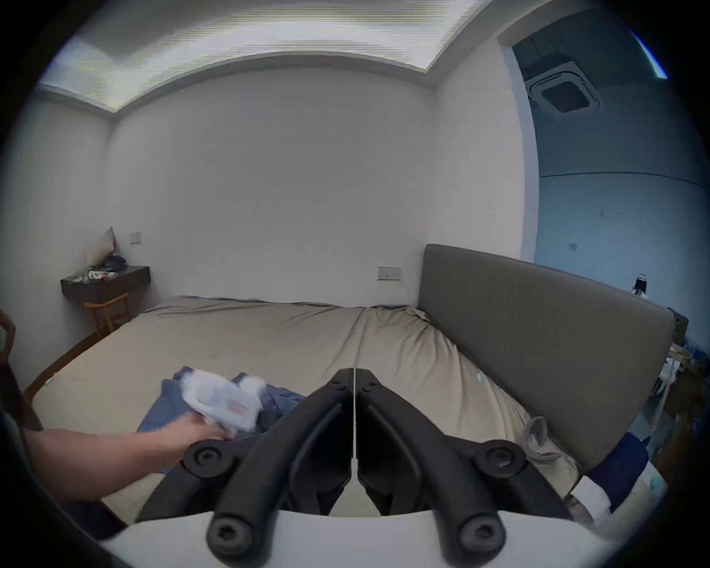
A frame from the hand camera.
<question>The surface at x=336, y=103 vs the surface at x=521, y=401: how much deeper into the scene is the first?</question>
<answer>60 cm</answer>
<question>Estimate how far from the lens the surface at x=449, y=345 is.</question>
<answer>102 cm</answer>
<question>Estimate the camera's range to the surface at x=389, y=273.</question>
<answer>151 cm</answer>
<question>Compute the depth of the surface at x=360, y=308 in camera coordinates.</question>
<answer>151 cm</answer>
